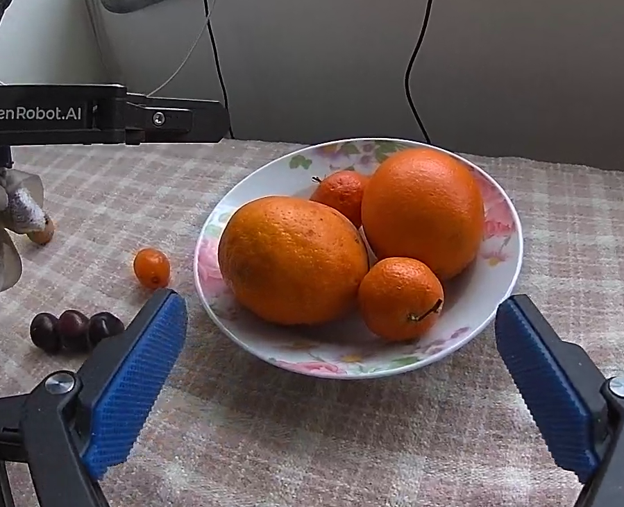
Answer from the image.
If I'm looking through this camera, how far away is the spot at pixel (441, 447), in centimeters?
16.9
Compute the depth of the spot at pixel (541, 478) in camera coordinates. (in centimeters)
14.5
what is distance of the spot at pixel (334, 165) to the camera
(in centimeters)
28.8
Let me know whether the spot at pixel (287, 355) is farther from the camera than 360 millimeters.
No
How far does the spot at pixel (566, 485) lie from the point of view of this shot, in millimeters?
138
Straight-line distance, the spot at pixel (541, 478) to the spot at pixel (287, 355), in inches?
4.9
